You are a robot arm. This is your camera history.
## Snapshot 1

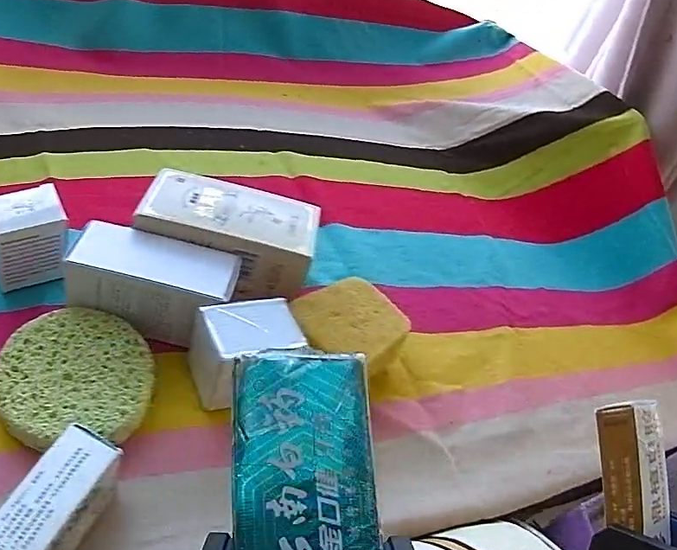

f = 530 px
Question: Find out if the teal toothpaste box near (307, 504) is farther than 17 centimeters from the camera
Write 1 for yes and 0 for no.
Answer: 0

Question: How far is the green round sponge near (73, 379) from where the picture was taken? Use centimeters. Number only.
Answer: 21.5

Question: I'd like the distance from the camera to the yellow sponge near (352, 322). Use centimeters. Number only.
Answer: 27.2

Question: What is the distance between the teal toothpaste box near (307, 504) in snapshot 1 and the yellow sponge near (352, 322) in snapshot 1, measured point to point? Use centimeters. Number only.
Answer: 17.7

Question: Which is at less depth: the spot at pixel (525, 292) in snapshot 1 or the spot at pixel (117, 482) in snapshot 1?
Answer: spot at pixel (117, 482) in snapshot 1

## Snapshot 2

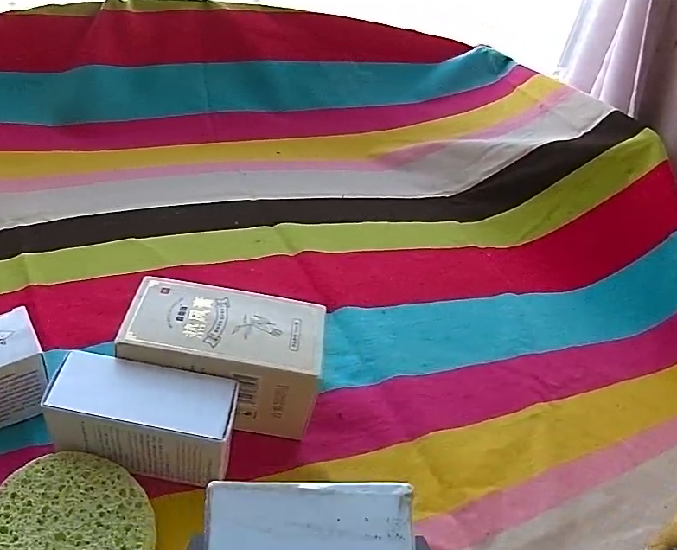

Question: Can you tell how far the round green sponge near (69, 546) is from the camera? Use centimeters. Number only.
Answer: 17.3

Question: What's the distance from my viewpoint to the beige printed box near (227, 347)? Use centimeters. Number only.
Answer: 23.2

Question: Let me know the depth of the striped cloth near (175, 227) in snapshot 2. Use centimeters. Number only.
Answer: 39.6

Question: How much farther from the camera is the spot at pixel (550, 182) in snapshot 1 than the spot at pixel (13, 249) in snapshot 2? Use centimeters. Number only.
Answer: 20.2

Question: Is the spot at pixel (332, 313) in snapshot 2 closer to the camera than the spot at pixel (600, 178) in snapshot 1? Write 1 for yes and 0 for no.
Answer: 1

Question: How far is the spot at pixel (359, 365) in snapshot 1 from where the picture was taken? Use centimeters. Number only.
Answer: 11.7

